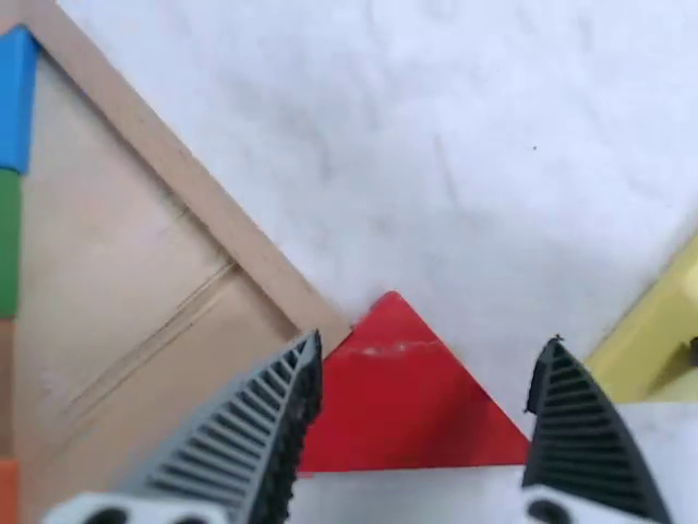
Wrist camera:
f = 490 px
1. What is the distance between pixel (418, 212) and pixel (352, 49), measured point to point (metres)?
Roughly 0.052 m.
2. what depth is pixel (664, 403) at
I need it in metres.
Roughly 0.159 m.
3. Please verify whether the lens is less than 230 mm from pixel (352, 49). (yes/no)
Yes.
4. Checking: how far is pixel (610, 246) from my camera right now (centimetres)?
Roughly 16.1 cm.
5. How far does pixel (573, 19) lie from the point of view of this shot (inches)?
Roughly 6.4 in.
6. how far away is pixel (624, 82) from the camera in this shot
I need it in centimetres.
Roughly 16.4 cm.
